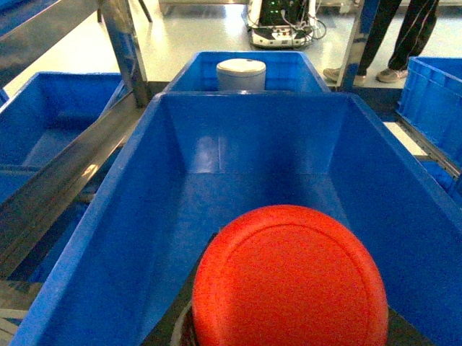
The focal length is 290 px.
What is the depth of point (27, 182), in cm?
49.8
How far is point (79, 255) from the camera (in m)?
0.23
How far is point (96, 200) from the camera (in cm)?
28.1
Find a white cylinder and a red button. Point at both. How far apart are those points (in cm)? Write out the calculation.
White cylinder: at (241, 74), depth ≈ 80.6 cm
Red button: at (289, 278), depth ≈ 6.1 cm
Difference in the image plane ≈ 31.2 cm
Depth difference = 80.6 − 6.1 = 74.5 cm
Distance = √(difference in the image plane² + depth difference²) = √(31.2² + 74.5²) = 80.8 cm
